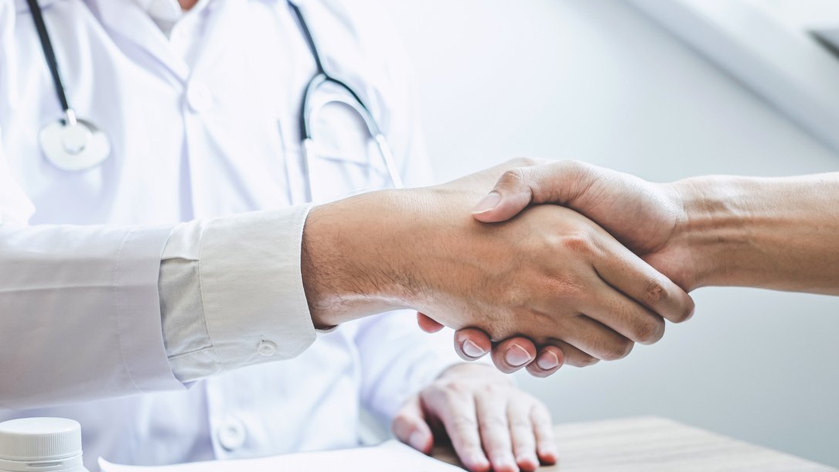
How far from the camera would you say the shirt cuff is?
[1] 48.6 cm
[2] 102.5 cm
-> 2
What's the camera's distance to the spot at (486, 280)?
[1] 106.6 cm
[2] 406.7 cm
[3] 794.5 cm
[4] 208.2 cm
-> 1
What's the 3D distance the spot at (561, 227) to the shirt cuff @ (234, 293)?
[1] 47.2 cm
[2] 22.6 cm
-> 2
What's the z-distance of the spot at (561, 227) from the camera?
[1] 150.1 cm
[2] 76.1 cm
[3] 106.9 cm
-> 3
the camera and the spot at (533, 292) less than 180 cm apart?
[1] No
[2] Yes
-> 2
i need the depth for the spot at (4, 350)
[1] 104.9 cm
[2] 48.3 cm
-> 1
